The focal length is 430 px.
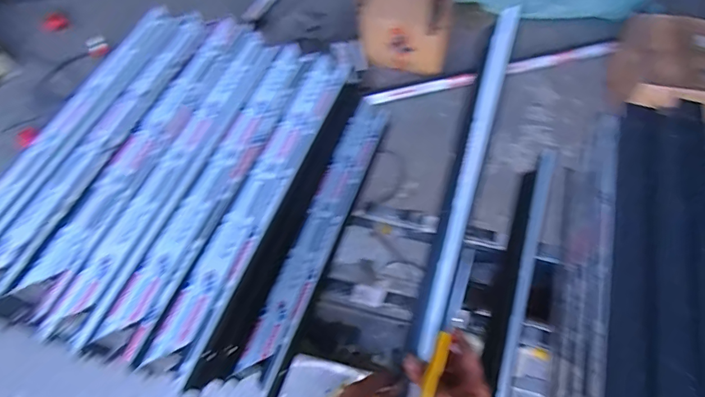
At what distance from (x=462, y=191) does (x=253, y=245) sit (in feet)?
0.998

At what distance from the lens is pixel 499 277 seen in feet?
2.451

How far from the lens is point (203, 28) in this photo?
848 millimetres

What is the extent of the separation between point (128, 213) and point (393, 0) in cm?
148.5

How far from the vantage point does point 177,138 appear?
73.0 centimetres

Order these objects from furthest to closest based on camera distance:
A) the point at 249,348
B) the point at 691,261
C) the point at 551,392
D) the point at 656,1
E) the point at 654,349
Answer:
the point at 656,1 → the point at 249,348 → the point at 551,392 → the point at 691,261 → the point at 654,349

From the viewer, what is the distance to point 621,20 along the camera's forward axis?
6.245ft

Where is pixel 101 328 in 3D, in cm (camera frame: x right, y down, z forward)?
(-31.7, 16.8, 57.9)

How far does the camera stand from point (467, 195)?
1.691ft

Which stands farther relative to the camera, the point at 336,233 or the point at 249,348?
the point at 336,233

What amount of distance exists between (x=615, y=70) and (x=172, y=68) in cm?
187.1

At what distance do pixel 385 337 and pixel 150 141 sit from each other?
514 mm

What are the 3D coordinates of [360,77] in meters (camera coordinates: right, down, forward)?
(0.047, -0.545, 1.993)

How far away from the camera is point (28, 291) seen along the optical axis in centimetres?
63.7

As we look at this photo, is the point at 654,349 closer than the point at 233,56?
Yes

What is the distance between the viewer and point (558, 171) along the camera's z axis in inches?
30.81

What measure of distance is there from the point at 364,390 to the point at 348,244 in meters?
0.967

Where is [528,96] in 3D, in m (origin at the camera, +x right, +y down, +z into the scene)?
(0.801, -0.461, 1.887)

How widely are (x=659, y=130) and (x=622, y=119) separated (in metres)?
0.054

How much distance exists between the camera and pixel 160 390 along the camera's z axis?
1386 millimetres

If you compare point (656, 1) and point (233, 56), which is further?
point (656, 1)

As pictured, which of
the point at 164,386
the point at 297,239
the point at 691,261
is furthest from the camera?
the point at 164,386

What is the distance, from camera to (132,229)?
653 mm
